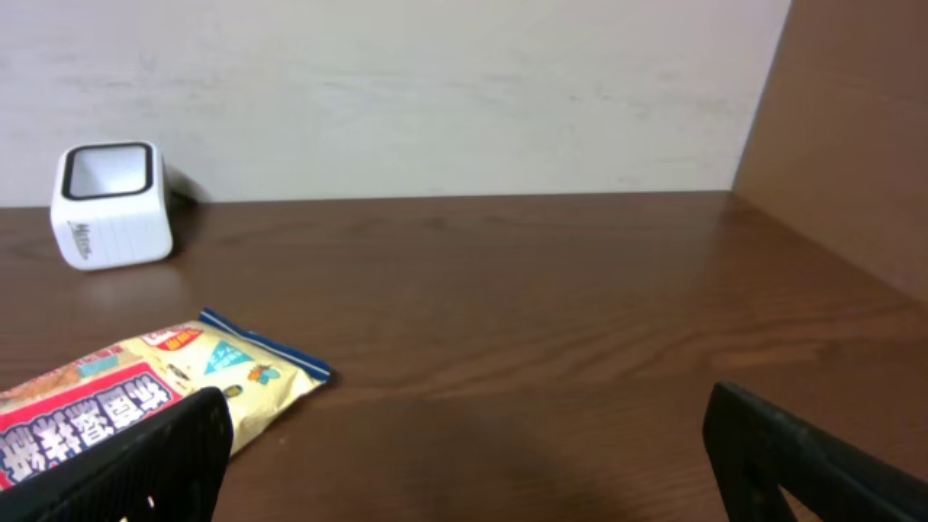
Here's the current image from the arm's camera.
From the wrist camera view, is the snack bag at (94, 396) on the gripper's left side? Return JSON.
=> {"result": true}
